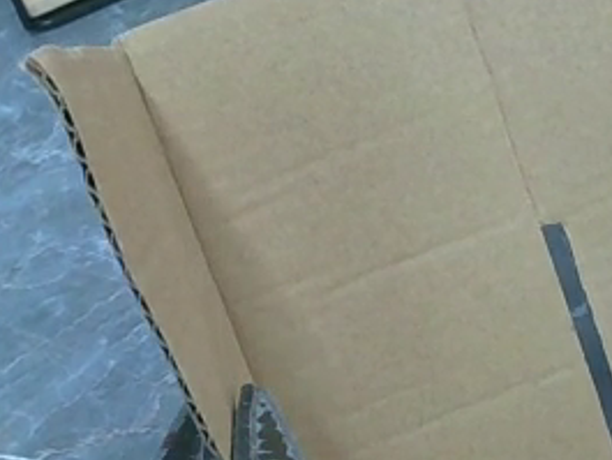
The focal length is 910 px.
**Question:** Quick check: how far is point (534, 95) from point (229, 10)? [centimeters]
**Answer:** About 5.7 cm, straight-line.

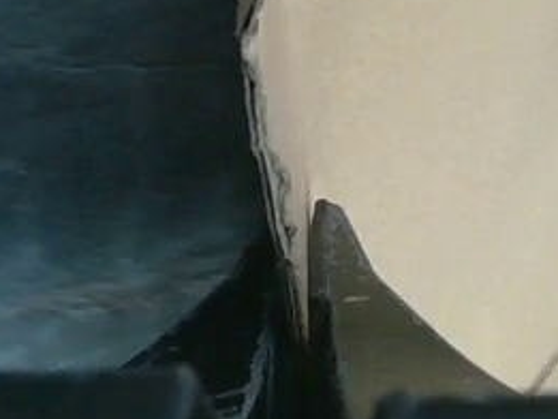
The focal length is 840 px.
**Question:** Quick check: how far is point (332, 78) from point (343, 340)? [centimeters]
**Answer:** About 7.8 cm, straight-line.

